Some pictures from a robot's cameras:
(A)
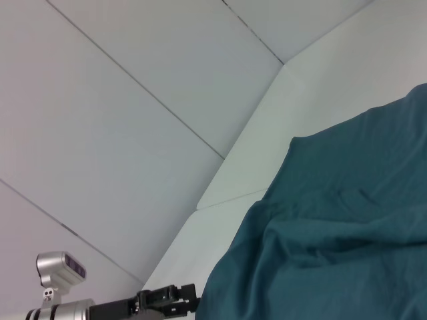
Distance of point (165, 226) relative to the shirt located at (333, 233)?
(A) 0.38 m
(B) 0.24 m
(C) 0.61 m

C

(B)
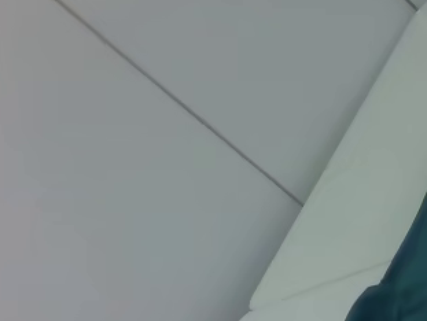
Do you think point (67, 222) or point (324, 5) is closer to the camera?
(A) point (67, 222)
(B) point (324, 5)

A

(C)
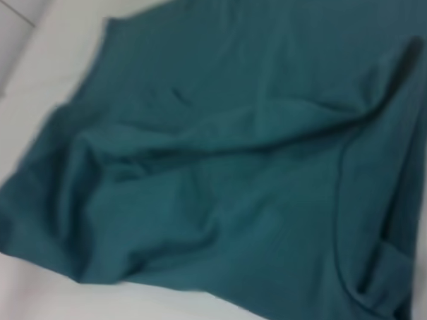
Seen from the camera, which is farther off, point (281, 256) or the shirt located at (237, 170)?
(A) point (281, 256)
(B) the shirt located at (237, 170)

B

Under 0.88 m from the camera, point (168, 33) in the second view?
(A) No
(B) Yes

A

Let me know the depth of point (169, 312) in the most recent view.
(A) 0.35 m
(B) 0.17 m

A

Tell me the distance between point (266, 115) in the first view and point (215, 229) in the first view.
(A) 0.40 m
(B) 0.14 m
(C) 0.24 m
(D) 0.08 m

A

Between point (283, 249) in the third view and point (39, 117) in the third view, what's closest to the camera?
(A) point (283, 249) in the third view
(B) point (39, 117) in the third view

A

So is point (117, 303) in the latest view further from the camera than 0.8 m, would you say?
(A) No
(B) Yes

A

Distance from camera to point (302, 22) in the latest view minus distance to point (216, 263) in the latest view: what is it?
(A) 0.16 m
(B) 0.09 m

B

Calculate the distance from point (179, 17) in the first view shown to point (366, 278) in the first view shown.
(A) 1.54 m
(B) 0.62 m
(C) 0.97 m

C

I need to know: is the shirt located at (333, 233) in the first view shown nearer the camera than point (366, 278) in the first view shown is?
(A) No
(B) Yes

A

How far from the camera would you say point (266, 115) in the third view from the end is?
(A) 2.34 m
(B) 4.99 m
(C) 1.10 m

C

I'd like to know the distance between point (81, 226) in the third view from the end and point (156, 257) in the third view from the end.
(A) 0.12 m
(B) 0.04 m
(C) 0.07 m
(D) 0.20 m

D

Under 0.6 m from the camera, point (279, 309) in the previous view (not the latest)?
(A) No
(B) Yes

A

